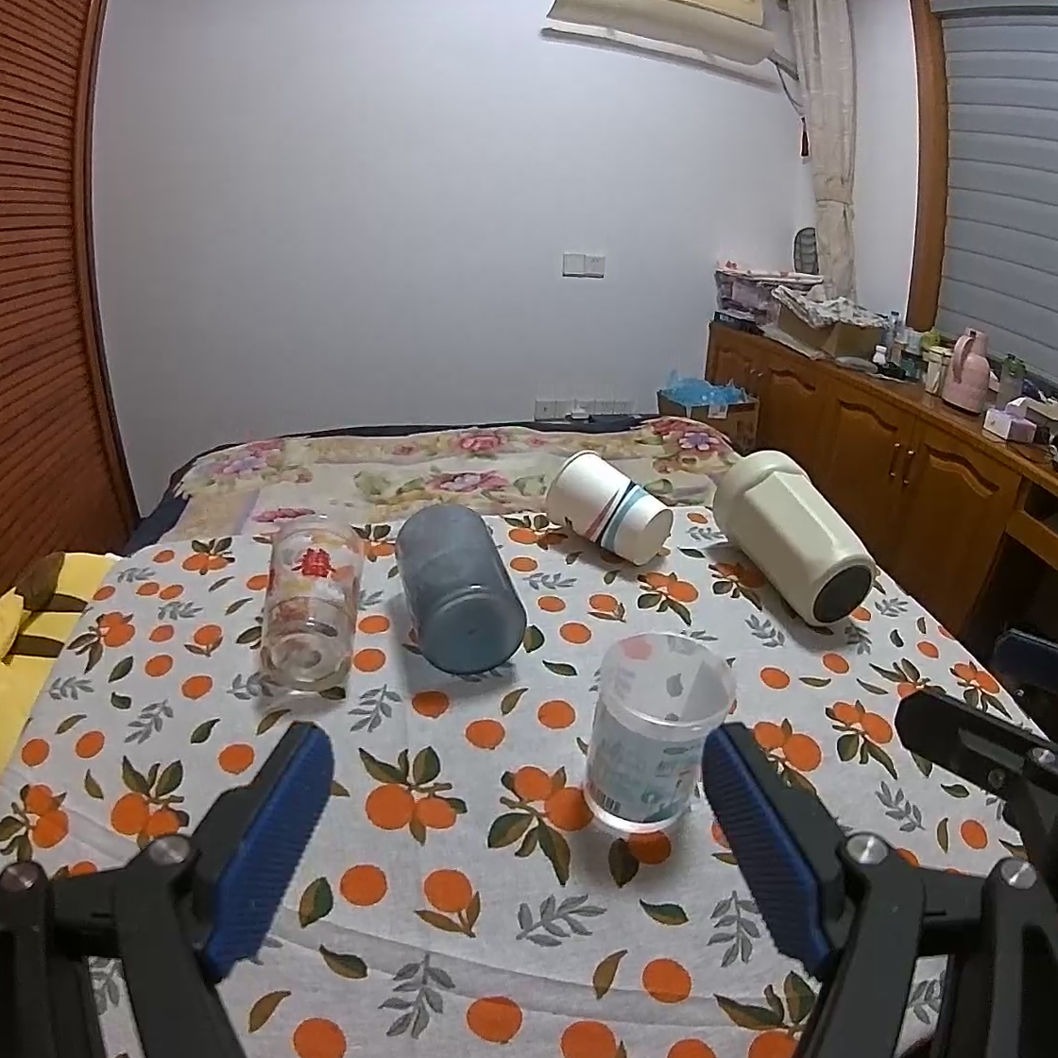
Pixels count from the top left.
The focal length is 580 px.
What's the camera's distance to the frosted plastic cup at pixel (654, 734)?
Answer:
0.216m
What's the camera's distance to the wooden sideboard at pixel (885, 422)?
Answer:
1.408m
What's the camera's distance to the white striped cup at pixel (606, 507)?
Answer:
0.438m
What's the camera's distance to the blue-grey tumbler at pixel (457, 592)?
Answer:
0.317m
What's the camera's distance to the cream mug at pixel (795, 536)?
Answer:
0.387m
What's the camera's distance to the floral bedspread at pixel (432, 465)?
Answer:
1.303m
